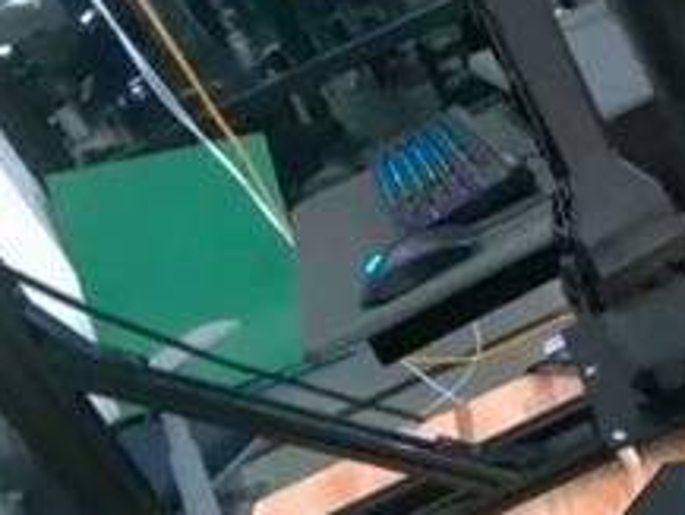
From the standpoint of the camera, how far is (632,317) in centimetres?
63.4

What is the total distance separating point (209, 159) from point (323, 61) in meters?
0.595

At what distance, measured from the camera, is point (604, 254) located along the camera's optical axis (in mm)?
615

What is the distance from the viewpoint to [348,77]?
153.78 inches

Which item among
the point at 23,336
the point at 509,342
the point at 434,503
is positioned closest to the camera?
the point at 23,336

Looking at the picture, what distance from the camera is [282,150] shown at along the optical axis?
13.095 ft

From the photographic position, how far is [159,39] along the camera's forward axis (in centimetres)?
393.2

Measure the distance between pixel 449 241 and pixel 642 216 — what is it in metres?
0.434

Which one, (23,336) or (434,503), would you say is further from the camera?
(434,503)

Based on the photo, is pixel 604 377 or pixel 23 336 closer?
pixel 23 336

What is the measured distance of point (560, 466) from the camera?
2.255ft

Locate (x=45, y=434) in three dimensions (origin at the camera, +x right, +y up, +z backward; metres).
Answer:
(-0.175, -0.111, -0.694)

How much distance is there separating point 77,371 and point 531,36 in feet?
1.128

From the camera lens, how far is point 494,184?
3.593ft

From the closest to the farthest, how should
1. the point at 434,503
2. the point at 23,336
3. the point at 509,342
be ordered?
the point at 23,336 → the point at 434,503 → the point at 509,342

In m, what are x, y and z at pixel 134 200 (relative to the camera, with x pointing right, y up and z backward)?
(-0.649, 0.180, -3.692)

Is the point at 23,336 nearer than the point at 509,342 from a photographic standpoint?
Yes

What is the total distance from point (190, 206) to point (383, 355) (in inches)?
105.30

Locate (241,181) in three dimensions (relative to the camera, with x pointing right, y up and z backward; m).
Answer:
(-0.303, 0.244, -3.595)

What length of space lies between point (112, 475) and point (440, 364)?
0.363m

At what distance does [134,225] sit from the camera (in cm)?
368.0

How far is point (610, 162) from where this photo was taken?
0.619 m

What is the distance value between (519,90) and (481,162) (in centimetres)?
57.1
